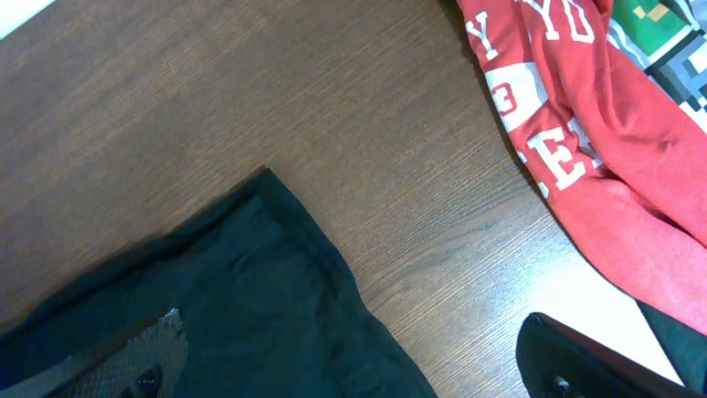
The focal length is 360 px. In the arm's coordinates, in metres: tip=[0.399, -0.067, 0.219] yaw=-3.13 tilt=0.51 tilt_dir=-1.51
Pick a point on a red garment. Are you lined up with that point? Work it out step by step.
Red garment: pixel (626, 202)
Where the gripper would land: (358, 258)
Error right in the picture ≈ 0.224 m
Error up in the picture ≈ 0.048 m
Picture right, in the arm's axes = (cos(yaw), sin(yaw)) = (cos(-3.13), sin(-3.13)) = (-1.000, -0.012)
Picture up, in the arm's axes = (-sin(yaw), cos(yaw)) = (0.012, -1.000)
Move = error right × picture right + error up × picture up = 0.224 × (-1.000, -0.012) + 0.048 × (0.012, -1.000) = (-0.223, -0.051) m
Target = tip + move = (0.399, -0.067) + (-0.223, -0.051) = (0.176, -0.118) m
Length of the move = √((-0.223)² + (-0.051)²) = 0.229 m
Lined up (within 0.02 m)? 0.229 ≥ 0.02, so no
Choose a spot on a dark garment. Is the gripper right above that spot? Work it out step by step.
Dark garment: pixel (288, 338)
Where the gripper would land: (358, 258)
Error right in the picture ≈ -0.062 m
Error up in the picture ≈ -0.071 m
Picture right, in the arm's axes = (cos(yaw), sin(yaw)) = (cos(-3.13), sin(-3.13)) = (-1.000, -0.012)
Picture up, in the arm's axes = (-sin(yaw), cos(yaw)) = (0.012, -1.000)
Move = error right × picture right + error up × picture up = -0.062 × (-1.000, -0.012) + (-0.071) × (0.012, -1.000) = (0.061, 0.072) m
Target = tip + move = (0.399, -0.067) + (0.061, 0.072) = (0.460, 0.005) m
Length of the move = √(0.061² + 0.072²) = 0.094 m
Lined up (within 0.02 m)? 0.094 ≥ 0.02, so no
